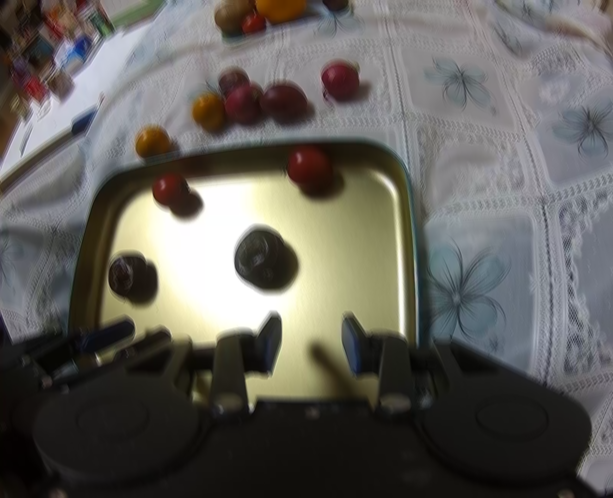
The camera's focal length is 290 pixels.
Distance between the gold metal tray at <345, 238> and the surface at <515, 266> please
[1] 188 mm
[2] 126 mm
2
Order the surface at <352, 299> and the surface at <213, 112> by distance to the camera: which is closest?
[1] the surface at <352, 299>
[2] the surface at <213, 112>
1
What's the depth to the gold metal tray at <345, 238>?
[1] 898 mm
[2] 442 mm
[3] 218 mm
3
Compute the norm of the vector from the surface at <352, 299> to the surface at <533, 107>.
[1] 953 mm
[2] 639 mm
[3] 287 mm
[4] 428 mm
3
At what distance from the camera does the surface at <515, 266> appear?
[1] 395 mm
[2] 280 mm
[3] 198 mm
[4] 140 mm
4
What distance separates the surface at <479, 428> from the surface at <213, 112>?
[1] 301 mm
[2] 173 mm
1
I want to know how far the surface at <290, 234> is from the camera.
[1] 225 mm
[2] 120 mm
1
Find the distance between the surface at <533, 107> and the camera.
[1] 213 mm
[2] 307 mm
1
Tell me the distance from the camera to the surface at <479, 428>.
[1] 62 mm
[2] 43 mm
2
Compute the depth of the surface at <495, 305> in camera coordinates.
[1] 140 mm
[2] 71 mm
1
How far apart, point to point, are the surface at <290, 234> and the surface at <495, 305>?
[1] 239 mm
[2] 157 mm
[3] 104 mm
2
